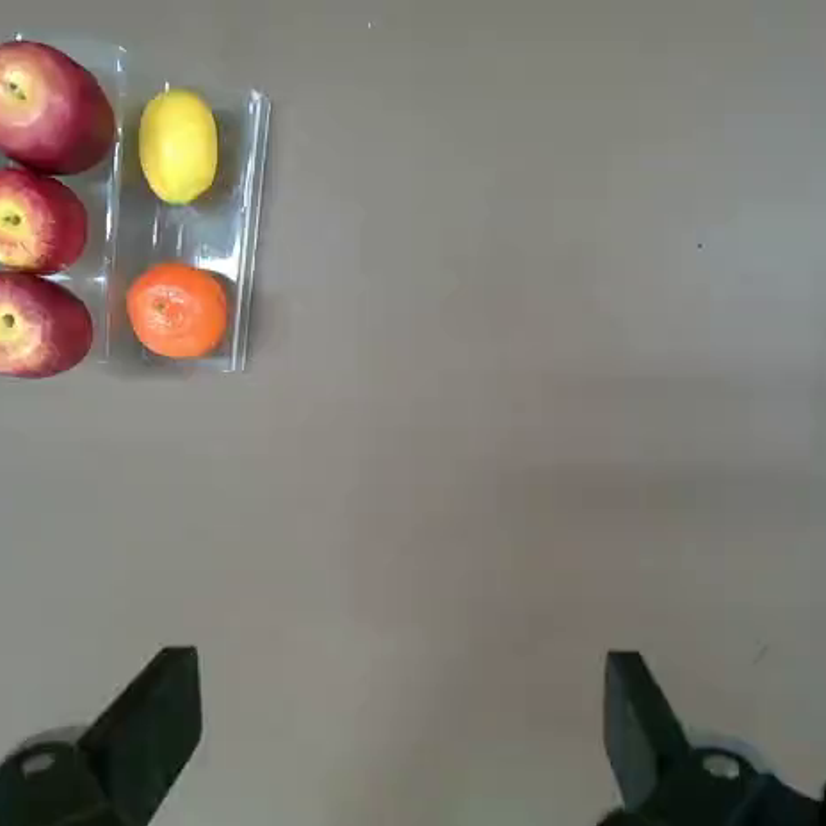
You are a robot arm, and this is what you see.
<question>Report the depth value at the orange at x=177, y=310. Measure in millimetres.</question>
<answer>~524 mm</answer>
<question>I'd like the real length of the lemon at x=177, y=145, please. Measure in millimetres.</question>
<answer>~82 mm</answer>
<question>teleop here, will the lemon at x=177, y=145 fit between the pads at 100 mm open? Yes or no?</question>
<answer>Yes</answer>
